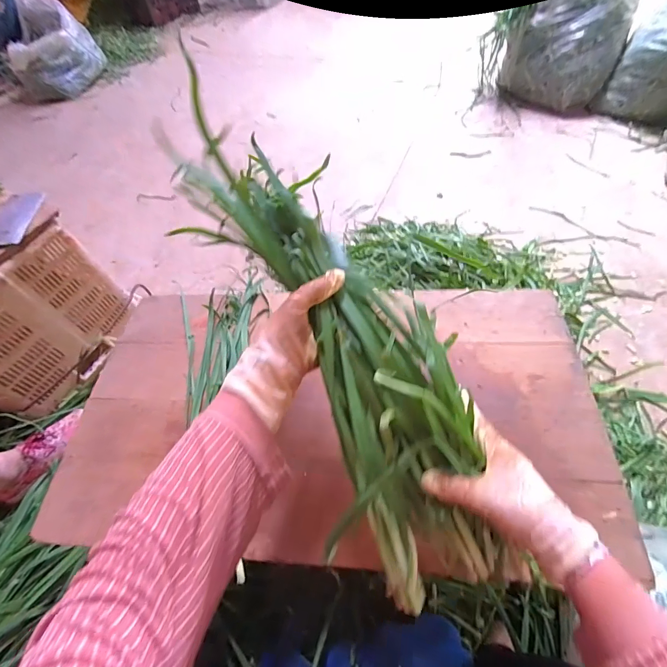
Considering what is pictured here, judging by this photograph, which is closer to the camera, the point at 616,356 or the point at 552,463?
the point at 552,463

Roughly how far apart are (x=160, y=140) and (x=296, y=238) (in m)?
0.182

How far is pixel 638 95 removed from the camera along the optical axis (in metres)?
1.459

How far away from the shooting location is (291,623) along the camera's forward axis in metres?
0.519

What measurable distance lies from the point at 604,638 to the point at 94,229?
1762mm

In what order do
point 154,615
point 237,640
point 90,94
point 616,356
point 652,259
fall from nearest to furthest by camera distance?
point 154,615 → point 237,640 → point 616,356 → point 652,259 → point 90,94

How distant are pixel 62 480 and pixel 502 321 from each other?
727 mm

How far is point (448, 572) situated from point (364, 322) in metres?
0.275

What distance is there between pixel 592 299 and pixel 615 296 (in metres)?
0.074

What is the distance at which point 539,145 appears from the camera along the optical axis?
4.962 feet

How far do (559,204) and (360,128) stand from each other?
0.978 meters

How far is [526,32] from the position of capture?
58.87 inches

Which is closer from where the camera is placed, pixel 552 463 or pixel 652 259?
pixel 552 463

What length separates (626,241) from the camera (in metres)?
1.173

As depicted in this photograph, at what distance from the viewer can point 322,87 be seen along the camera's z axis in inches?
80.83

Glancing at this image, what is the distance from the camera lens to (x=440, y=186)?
1410 mm

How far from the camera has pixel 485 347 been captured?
1.884ft

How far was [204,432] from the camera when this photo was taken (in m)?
0.295

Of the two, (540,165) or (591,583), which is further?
(540,165)

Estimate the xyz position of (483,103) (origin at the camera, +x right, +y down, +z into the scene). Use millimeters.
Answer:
(722, -1107, 1726)

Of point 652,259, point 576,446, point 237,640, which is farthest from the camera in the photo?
point 652,259

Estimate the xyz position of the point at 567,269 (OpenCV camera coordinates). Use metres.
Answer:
(0.746, -0.203, 1.139)

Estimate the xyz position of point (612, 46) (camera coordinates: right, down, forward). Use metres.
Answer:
(1.123, -1.155, 1.442)
